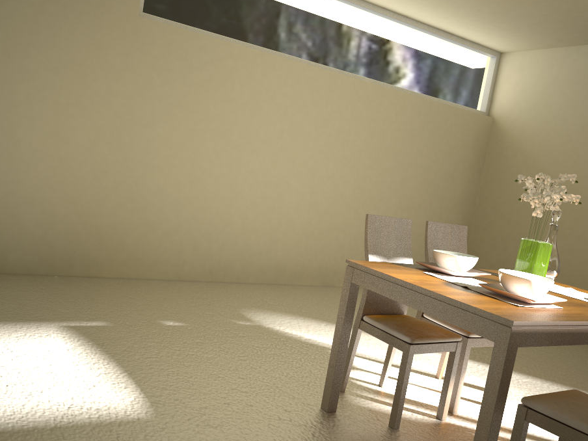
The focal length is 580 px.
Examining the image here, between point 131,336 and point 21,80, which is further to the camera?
point 21,80

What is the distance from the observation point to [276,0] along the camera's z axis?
17.9 feet

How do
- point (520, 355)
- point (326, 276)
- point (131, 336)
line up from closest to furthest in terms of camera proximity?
point (131, 336) → point (520, 355) → point (326, 276)

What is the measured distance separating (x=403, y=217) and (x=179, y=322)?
3.40 metres

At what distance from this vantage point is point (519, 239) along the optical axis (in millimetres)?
6681

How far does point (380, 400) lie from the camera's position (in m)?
3.23

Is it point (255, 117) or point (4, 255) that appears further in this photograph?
point (255, 117)

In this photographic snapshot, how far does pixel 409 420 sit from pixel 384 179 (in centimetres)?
370

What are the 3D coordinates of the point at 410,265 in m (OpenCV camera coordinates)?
(0.62, 0.24, 3.09)

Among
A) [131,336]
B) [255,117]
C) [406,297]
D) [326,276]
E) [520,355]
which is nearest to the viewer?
[406,297]

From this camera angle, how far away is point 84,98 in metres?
4.60

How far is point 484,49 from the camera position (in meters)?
7.00

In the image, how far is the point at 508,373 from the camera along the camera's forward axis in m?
2.13

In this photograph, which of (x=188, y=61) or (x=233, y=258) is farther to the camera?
(x=233, y=258)

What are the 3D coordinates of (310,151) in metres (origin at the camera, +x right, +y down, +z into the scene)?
(0.17, -0.70, 5.81)

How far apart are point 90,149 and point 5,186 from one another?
0.70 m

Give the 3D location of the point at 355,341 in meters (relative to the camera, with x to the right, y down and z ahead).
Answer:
(0.34, 0.67, 3.19)

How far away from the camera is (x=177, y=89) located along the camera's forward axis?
499 centimetres

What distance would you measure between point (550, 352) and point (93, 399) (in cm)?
397

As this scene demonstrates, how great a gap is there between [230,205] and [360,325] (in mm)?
2565

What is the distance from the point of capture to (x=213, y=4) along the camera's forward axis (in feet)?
16.9

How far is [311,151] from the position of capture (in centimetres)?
582

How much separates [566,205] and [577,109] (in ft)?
3.39
